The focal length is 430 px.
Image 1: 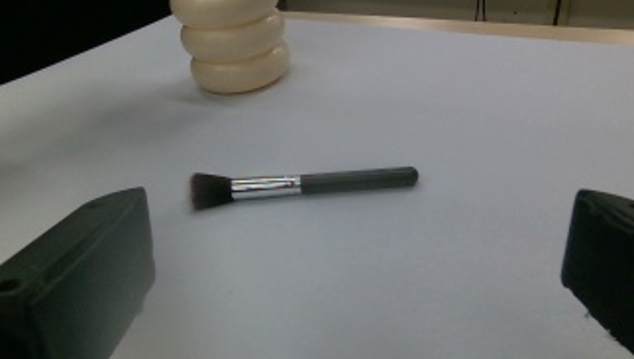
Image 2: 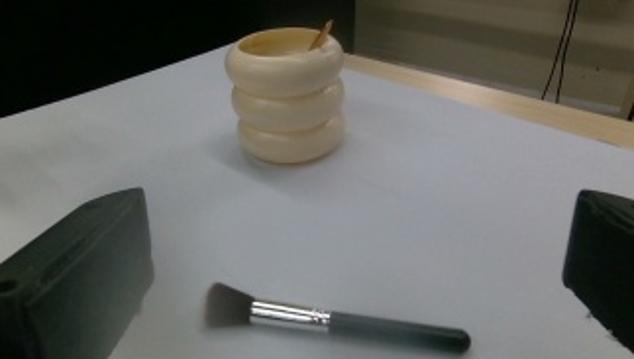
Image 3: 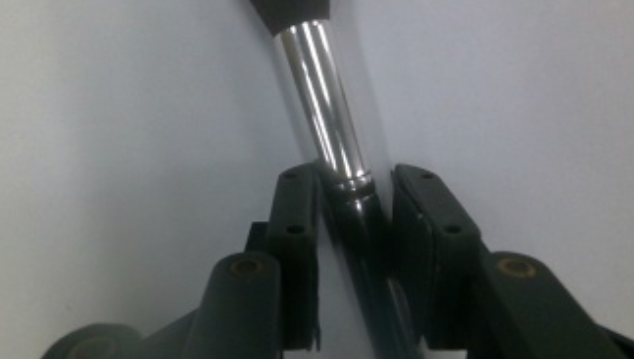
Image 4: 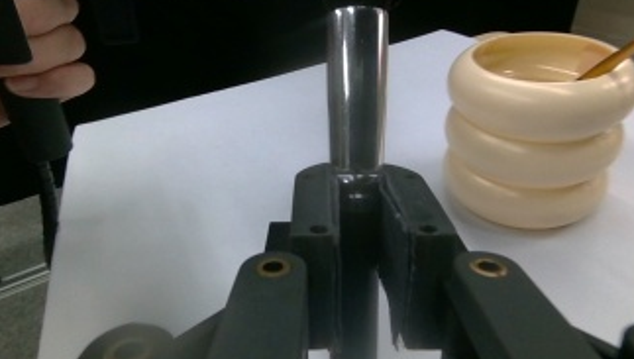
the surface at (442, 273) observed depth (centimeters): 7.3
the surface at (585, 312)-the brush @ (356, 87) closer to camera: brush @ (356, 87)
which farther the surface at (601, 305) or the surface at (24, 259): surface at (24, 259)
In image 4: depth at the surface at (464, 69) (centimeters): 24.8
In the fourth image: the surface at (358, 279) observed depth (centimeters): 8.8
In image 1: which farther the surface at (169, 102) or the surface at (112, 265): surface at (169, 102)
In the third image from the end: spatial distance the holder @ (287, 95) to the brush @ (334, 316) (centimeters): 18.0
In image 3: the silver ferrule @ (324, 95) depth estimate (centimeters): 8.6
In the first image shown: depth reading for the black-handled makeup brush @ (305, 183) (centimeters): 27.2
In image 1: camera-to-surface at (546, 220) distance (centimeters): 22.9
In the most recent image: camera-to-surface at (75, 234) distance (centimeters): 31.9
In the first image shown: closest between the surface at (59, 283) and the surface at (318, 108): surface at (59, 283)
